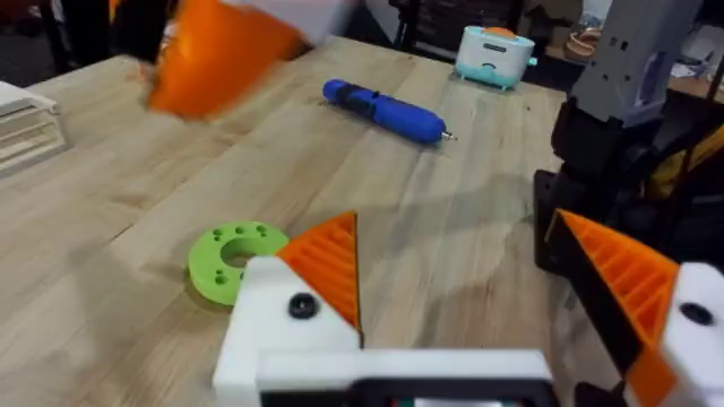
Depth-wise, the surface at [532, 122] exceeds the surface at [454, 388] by 0.617 m.
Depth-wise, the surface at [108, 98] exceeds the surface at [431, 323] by 0.227 m.
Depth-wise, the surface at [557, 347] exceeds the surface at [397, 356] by 0.241 m.
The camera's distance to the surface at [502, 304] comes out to 0.377 m.
